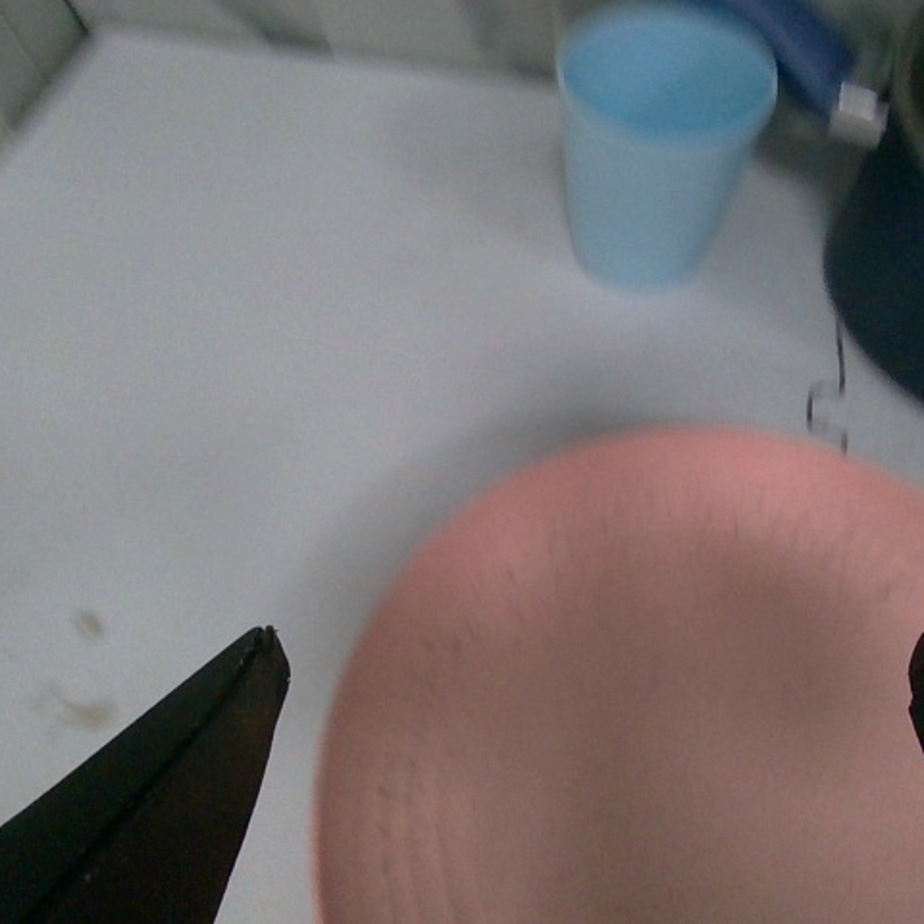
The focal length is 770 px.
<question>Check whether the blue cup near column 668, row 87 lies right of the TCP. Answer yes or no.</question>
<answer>yes</answer>
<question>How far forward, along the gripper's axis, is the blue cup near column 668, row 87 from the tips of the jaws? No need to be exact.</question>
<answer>26 cm forward.</answer>
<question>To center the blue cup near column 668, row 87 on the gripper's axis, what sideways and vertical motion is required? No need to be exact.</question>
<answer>5 cm right and 5 cm up.</answer>
